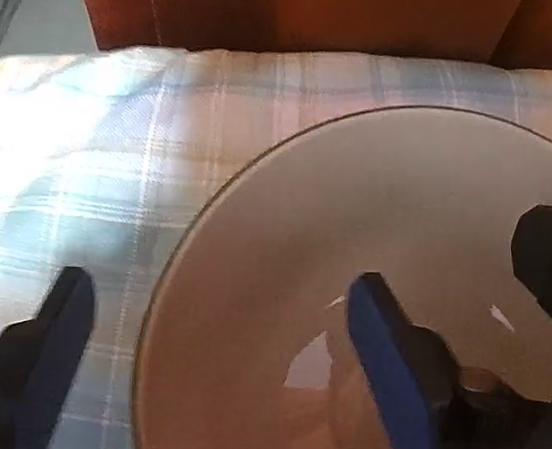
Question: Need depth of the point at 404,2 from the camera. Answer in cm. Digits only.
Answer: 19.2

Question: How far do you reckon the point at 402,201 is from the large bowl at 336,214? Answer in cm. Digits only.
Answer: 1.8

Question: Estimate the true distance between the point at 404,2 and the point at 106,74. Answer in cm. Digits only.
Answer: 13.3

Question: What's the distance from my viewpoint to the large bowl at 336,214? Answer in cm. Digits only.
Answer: 12.5

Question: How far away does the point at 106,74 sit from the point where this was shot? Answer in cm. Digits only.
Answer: 20.4

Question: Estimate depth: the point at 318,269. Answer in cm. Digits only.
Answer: 12.9

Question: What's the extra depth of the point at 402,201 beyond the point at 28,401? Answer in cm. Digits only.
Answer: 5.3

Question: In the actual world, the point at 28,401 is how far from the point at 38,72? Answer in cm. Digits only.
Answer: 17.9

